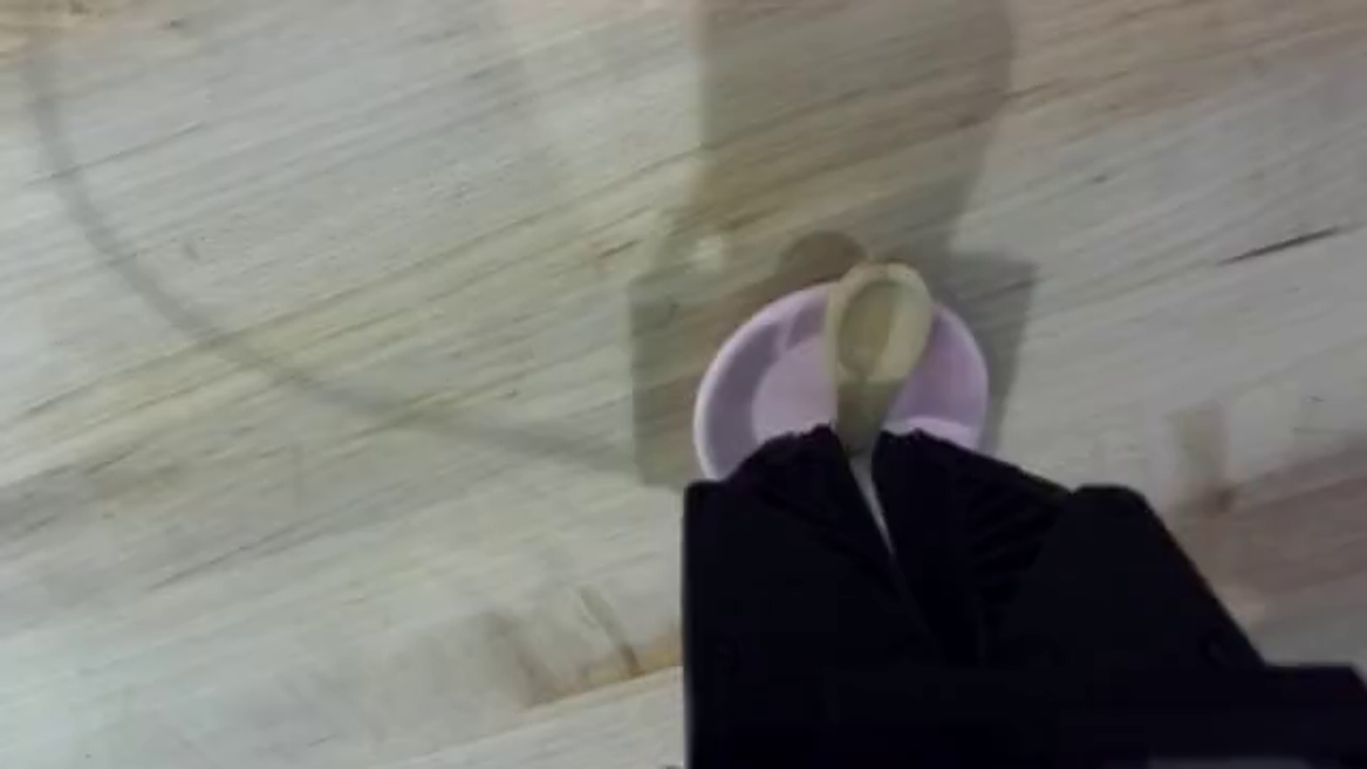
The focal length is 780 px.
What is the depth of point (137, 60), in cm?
16.5
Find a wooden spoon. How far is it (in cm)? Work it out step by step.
Pixel: (876, 340)
Edge pixels: (826, 351), (914, 366)
Size in pixels = √((914 − 826)² + (366 − 351)²) = 89 px
Actual size ≈ 2.2 cm
Distance from the camera = focal length × actual size / size in pixels = 780 × 2.2 / 89 = 19.3 cm
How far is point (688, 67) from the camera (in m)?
0.174
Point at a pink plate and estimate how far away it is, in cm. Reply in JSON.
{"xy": [752, 385], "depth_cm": 20.9}
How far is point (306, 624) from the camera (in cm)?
24.3
